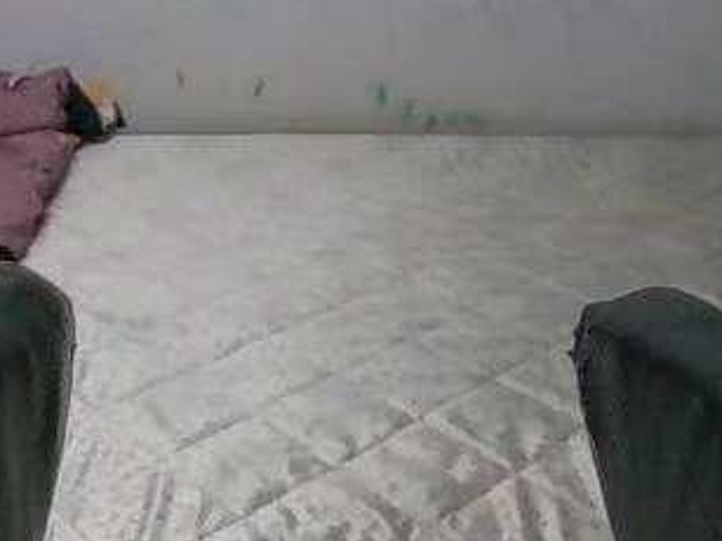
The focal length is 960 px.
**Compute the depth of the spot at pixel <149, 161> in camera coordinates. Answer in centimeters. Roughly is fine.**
137 centimeters.

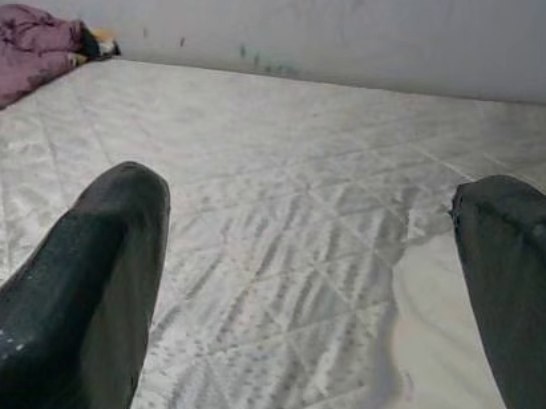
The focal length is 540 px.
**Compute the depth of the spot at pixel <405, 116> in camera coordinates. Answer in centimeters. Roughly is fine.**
122 centimeters.

